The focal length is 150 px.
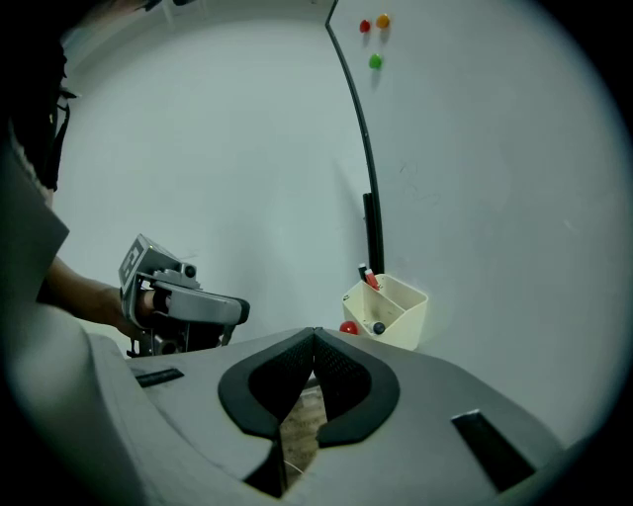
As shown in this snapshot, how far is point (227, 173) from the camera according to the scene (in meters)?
0.530

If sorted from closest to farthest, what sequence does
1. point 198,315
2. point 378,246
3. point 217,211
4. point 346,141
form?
point 198,315, point 378,246, point 217,211, point 346,141

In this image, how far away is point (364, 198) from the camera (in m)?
0.275

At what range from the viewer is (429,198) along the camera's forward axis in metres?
0.154

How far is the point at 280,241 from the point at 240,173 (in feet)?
1.106

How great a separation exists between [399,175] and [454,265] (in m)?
0.146

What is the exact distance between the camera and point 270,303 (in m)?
0.651

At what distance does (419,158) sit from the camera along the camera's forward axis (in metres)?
0.150

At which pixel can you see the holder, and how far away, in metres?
[406, 311], 0.172 metres

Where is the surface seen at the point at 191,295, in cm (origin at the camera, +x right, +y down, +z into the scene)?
(-11.0, 3.9, 10.5)

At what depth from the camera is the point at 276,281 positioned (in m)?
0.643

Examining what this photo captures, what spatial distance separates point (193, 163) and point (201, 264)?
0.447 meters

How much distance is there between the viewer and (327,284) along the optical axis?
703mm

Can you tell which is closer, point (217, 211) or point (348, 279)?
point (217, 211)

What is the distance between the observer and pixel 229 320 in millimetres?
117

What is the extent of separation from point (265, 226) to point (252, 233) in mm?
61

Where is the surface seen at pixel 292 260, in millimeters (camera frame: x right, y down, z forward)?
(-110, 38, 647)

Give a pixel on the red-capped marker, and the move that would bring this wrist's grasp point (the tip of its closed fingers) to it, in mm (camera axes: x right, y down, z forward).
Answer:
(371,282), offset (100, -1, 139)

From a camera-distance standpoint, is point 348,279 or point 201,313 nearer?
point 201,313
